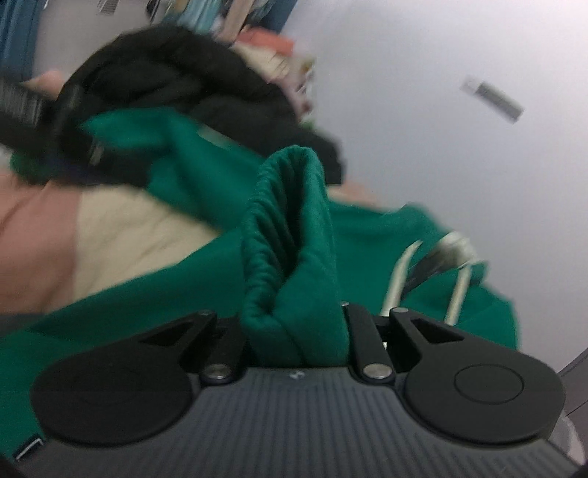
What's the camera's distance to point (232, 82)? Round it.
2 feet.
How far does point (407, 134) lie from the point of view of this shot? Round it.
4 feet.
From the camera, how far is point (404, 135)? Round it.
4 feet.
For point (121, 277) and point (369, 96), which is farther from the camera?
Point (369, 96).
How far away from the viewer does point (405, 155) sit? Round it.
5 feet.
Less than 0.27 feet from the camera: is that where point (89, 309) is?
Nope.
